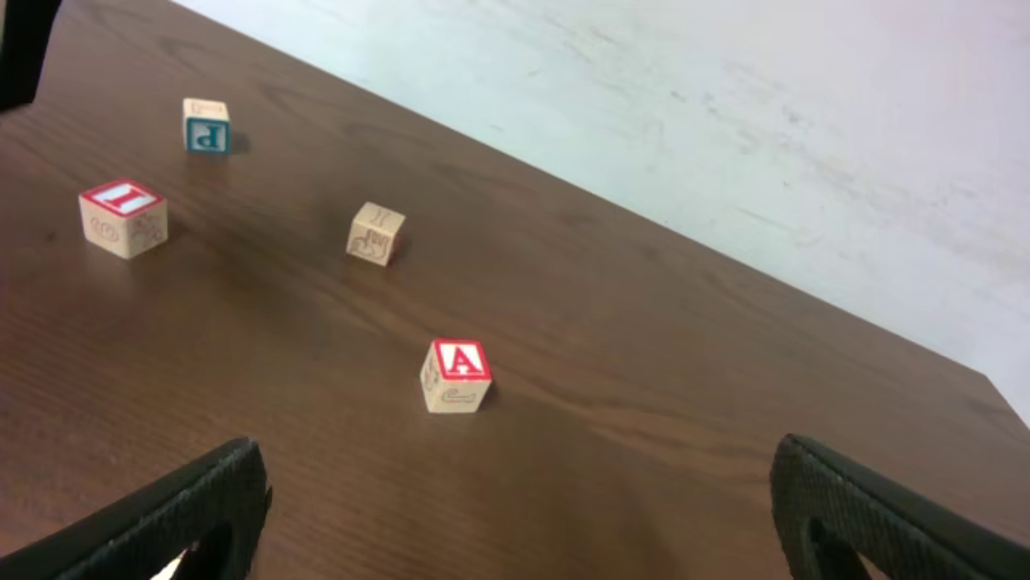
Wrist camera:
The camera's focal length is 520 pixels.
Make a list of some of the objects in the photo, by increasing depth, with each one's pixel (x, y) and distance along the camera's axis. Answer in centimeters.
1. wooden letter block: [124, 218]; 28.3 cm
2. wooden letter block: [456, 376]; 28.4 cm
3. wooden letter block: [374, 236]; 36.1 cm
4. wooden letter block: [206, 124]; 38.9 cm

